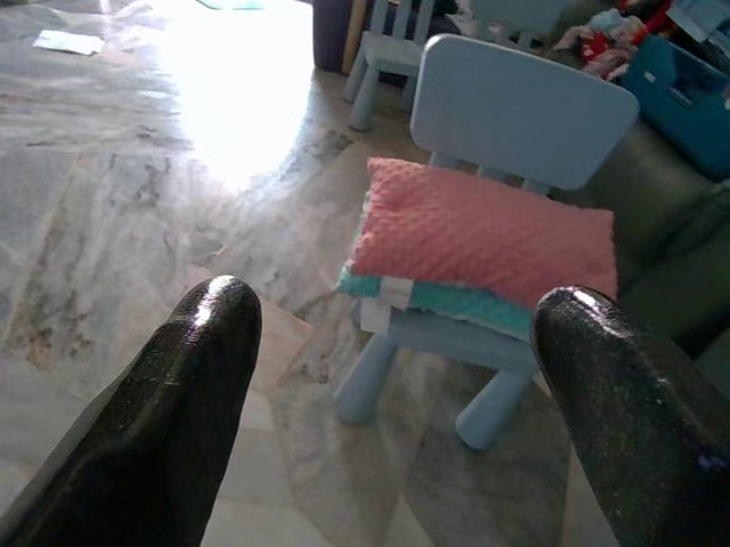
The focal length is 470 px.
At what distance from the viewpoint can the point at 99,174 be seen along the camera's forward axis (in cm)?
128.6

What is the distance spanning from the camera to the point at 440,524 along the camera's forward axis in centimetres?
84.4

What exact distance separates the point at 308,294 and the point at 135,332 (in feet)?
1.30

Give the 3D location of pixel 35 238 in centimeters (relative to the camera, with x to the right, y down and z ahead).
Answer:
(-78.6, -7.3, 107.6)

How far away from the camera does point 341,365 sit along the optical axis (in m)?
1.03

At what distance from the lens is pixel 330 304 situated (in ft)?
3.78

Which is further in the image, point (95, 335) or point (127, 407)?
point (95, 335)

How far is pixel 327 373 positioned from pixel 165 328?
0.96 m

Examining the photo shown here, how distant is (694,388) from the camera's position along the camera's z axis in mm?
65

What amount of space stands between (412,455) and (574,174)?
0.62 metres

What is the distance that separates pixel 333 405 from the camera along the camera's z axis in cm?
95.8

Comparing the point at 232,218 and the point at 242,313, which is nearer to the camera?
the point at 242,313

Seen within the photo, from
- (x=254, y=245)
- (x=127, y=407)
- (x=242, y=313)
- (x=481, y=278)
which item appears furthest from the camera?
(x=254, y=245)

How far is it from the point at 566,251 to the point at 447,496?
1.692 feet

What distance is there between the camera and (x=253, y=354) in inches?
3.95

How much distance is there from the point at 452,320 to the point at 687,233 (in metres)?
0.68

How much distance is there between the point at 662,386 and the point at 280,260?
1.19 m

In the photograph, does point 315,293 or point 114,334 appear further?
point 315,293

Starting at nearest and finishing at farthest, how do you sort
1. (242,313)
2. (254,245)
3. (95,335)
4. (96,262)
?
(242,313)
(95,335)
(96,262)
(254,245)

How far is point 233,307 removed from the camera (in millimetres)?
91

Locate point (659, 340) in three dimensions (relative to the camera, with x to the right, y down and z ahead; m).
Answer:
(0.047, 0.012, 0.075)

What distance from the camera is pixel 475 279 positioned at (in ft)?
2.28

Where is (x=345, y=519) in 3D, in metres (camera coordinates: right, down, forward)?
(-0.046, 0.442, 0.816)
